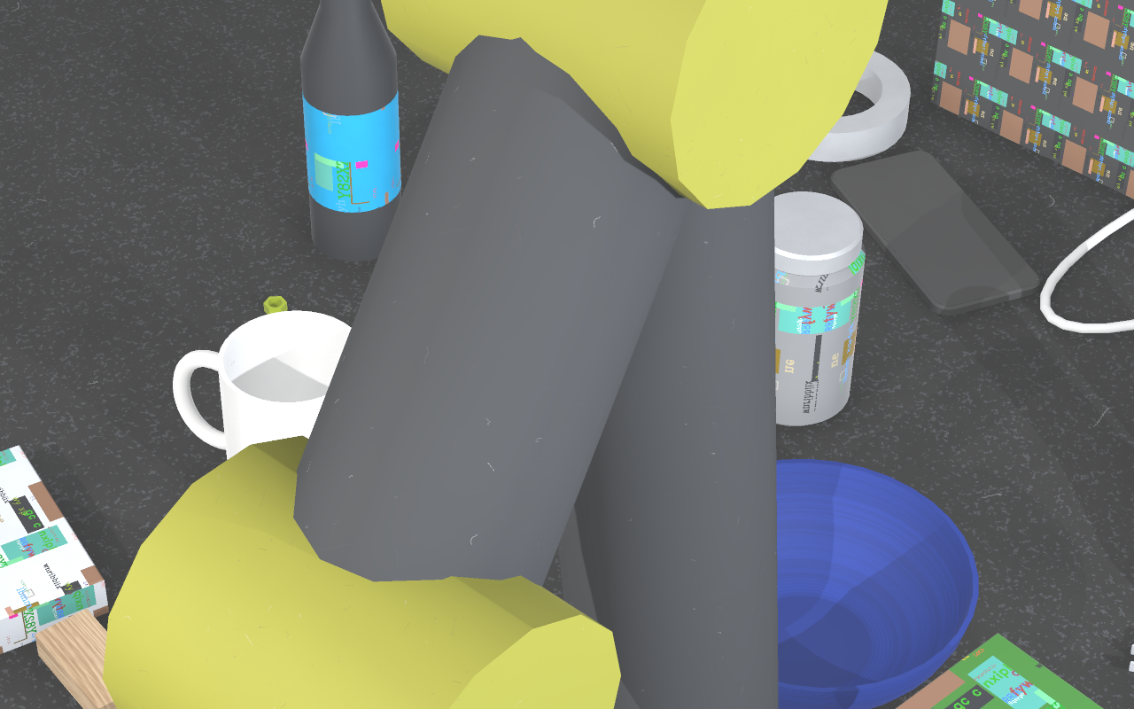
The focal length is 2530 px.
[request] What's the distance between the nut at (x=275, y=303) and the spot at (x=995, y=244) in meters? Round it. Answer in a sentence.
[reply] Taking depth into account, the nut at (x=275, y=303) and the spot at (x=995, y=244) are 0.5 m apart.
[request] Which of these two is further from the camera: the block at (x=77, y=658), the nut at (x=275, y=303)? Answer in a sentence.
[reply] Looking at the block at (x=77, y=658) and the nut at (x=275, y=303), the one further back is the nut.
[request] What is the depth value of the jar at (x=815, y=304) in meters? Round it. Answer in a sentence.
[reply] In camera coordinates, the jar at (x=815, y=304) has a depth of 1.5 m.
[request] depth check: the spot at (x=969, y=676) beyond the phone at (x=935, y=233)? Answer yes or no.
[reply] no
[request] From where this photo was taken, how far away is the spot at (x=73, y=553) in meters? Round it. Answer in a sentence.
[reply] The spot at (x=73, y=553) has a depth from the camera of 1.4 m.
